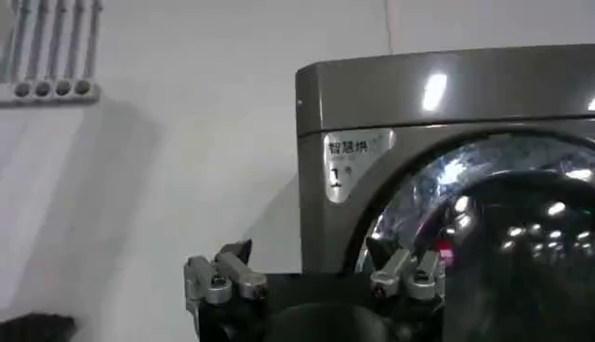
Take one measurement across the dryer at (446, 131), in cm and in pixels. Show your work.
Real size ≈ 34.3 cm
Edges: (443, 52), (453, 252)
Size in pixels = √((453 - 443)² + (252 - 52)²) = 200 px
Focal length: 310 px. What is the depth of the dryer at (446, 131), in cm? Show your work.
Depth = focal length · real size / size in pixels = 310 · 34.3 / 200 = 53.2 cm
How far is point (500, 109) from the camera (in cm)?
49.7
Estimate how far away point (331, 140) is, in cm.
52.9
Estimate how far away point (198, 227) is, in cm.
102.5
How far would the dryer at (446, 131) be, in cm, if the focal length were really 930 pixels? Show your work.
Depth = focal length · real size / size in pixels = 930 · 34.3 / 200 = 159.5 cm
